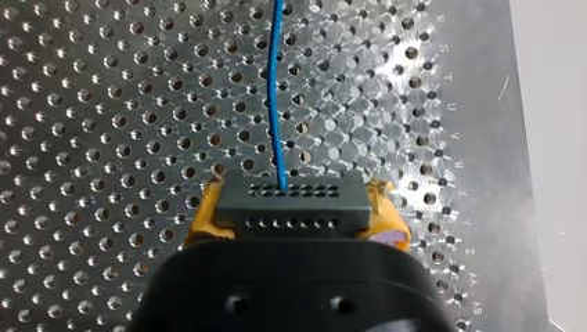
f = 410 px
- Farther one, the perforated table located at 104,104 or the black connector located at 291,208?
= perforated table
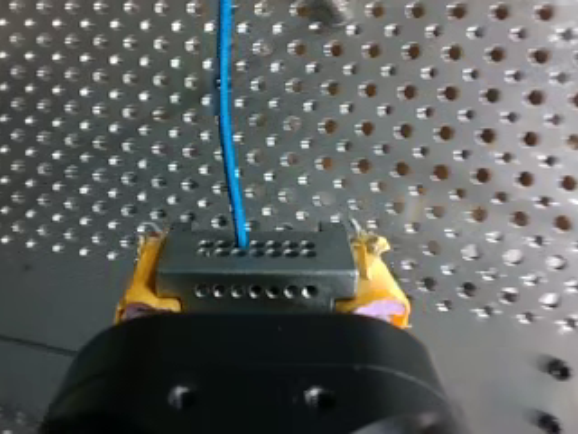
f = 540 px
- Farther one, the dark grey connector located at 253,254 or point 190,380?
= dark grey connector located at 253,254
